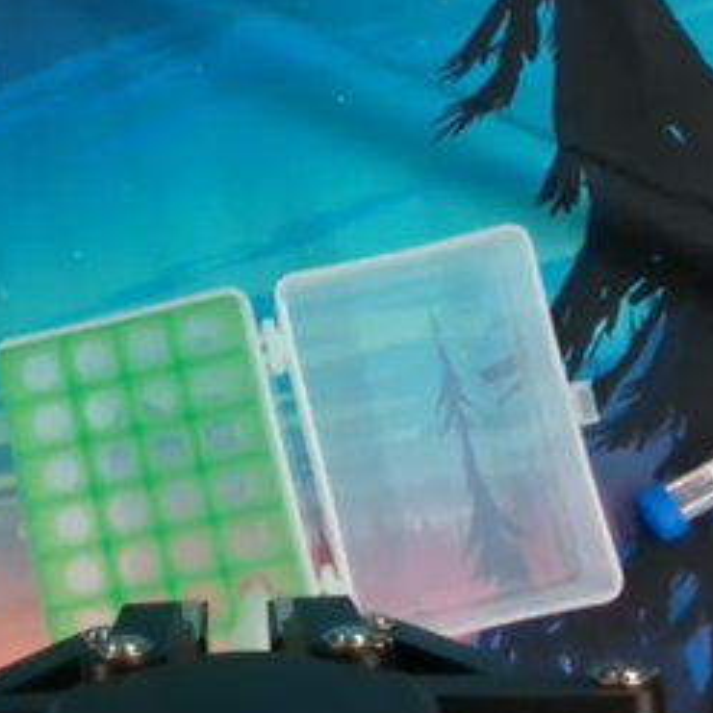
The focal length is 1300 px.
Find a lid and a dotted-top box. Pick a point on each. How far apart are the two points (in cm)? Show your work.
Lid: pixel (434, 399), depth ≈ 54.7 cm
Dotted-top box: pixel (145, 445), depth ≈ 42.1 cm
Gap in the image plane ≈ 11.1 cm
Depth gap = 54.7 − 42.1 = 12.6 cm
Distance = √(gap in the image plane² + depth gap²) = √(11.1² + 12.6²) = 16.8 cm
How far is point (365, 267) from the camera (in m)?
0.552
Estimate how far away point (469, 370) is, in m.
0.547
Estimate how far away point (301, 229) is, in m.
0.558
